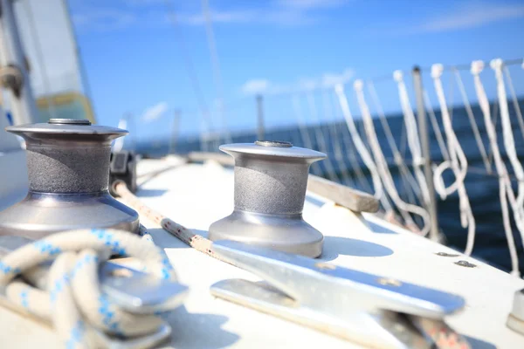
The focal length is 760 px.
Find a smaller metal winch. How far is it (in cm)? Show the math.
Location: (270, 198)
Endpoints: (265, 141), (275, 249)
Apparent size = sqrt((275 - 265)^2 + (249 - 141)^2) = 108 px
Real size: about 12.9 cm
Depth = focal length * real size / apparent size = 760 * 12.9 / 108 = 90.8 cm
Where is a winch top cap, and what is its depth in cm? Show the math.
Location: (67, 128)
Endpoints: (5, 127), (127, 132)
Apparent size = sqrt((127 - 5)^2 + (132 - 127)^2) = 122 px
Real size: about 13.3 cm
Depth = focal length * real size / apparent size = 760 * 13.3 / 122 = 82.9 cm
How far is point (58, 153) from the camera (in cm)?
83.0
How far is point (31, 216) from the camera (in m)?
0.816
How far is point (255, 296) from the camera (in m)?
0.775
